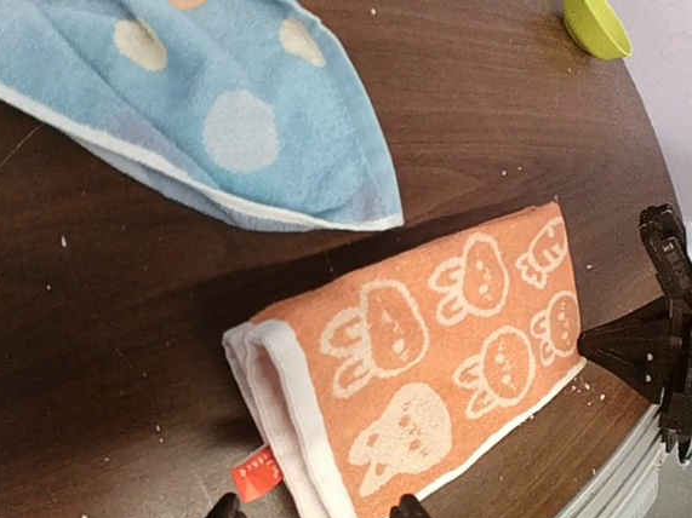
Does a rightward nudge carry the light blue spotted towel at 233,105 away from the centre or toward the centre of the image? toward the centre
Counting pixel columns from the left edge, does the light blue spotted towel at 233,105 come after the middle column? no
